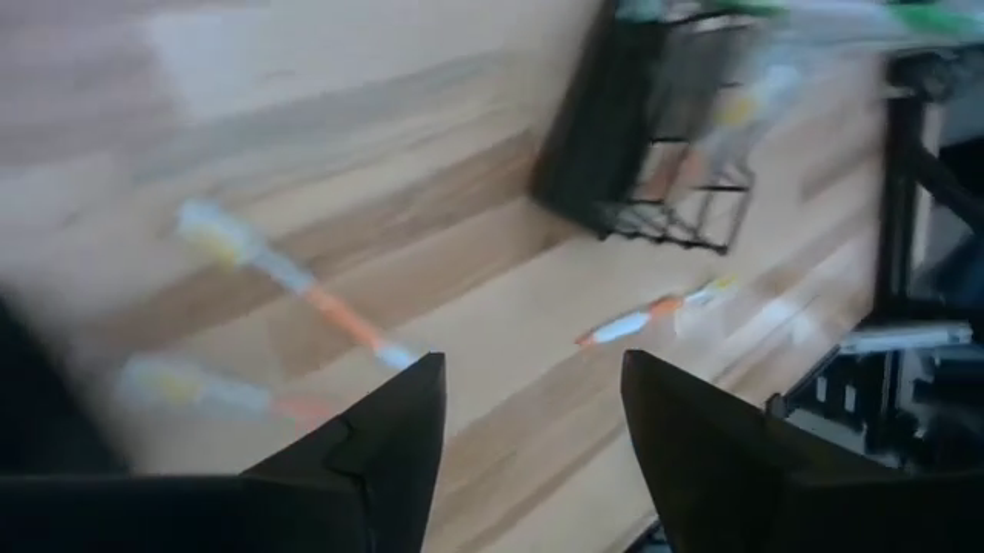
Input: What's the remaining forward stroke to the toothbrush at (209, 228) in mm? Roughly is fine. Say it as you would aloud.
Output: one hundred twenty-four millimetres
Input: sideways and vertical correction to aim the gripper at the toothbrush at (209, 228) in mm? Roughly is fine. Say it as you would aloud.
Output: one hundred forty-one millimetres left and one millimetre up
